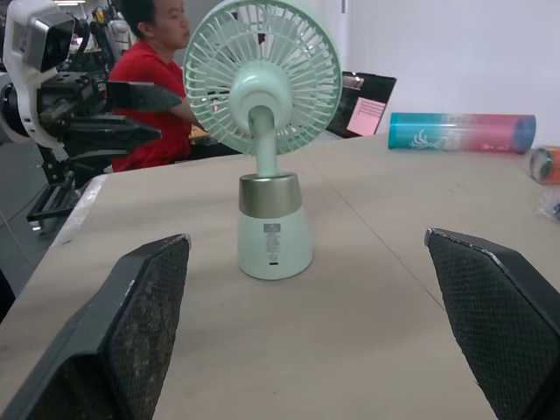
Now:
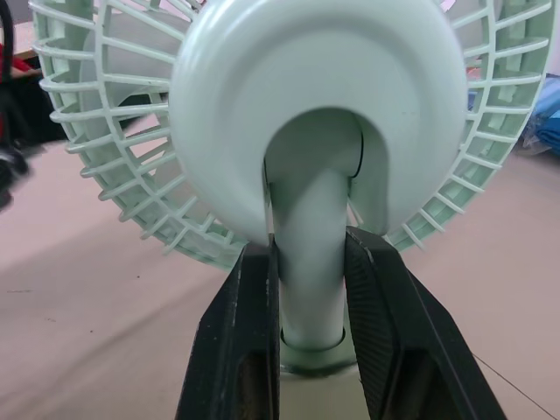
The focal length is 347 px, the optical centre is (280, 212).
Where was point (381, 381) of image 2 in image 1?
on the gripper
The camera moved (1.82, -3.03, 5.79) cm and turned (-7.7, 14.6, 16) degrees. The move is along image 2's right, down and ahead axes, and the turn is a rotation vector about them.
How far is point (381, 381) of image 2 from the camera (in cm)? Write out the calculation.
Match in image 1: it moves with the camera, so can't triangulate
Depth by eye ~ 6.4 cm
